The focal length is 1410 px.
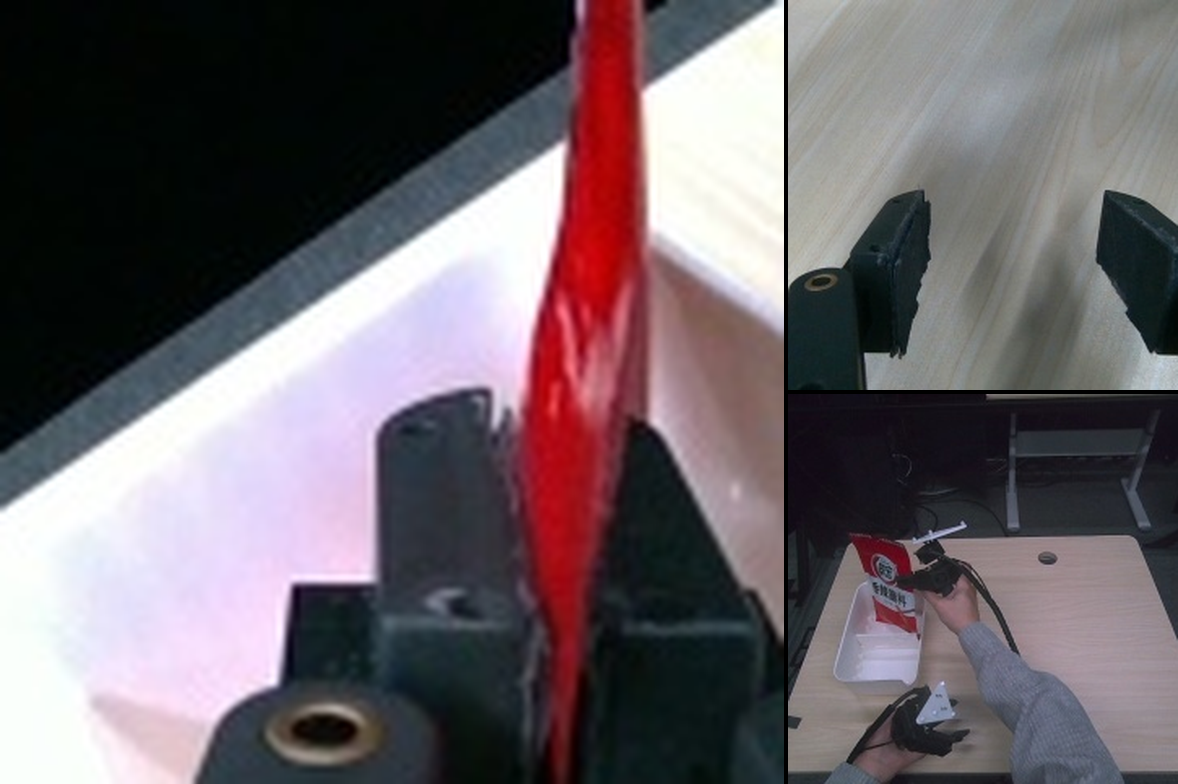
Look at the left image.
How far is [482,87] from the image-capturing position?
1.175 metres

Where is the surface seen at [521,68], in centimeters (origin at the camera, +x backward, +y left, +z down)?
(-118.1, -10.8, -27.1)

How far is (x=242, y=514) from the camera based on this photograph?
242mm

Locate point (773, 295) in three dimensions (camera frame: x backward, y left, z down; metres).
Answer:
(-0.331, -0.089, -0.023)

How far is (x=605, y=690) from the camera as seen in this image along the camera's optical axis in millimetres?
78

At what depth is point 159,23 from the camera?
99.9 cm

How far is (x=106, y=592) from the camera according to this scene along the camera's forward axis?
0.236m

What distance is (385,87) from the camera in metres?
1.128

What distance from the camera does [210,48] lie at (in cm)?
103.1

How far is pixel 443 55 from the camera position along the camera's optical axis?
1138 millimetres

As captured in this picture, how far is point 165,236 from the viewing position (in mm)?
1106

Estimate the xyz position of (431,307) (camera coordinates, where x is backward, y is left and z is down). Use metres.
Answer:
(-0.243, -0.007, -0.014)
